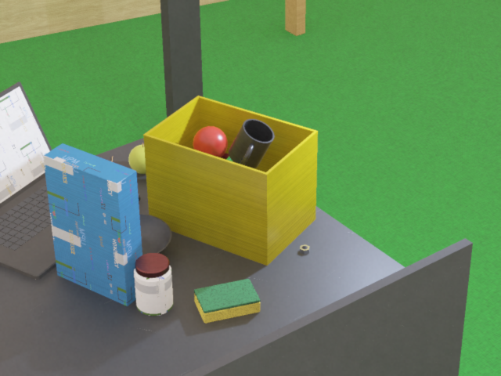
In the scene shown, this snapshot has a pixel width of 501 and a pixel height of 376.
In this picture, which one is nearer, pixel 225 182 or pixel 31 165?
pixel 225 182

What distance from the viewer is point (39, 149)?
271.9cm

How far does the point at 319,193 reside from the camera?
12.502ft

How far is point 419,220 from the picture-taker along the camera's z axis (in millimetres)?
3673

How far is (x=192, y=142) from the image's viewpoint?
2631 millimetres

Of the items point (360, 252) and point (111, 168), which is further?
point (360, 252)

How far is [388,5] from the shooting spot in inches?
198.59

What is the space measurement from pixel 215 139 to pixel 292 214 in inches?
9.01

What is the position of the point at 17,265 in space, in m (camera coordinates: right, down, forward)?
(-0.475, 0.159, 2.434)

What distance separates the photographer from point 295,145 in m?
2.513

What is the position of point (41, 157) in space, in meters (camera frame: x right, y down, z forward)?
(-0.478, -0.071, 2.720)

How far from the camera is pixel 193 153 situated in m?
2.411

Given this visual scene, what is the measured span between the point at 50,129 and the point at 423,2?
5.854 ft

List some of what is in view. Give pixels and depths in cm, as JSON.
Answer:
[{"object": "box", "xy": [94, 222], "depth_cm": 227.5}, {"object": "sponge", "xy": [227, 301], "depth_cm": 229.8}]

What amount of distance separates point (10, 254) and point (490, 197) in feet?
5.958

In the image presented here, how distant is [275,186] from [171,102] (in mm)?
1510

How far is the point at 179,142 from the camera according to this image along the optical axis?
8.483 feet

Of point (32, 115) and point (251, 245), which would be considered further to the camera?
point (32, 115)
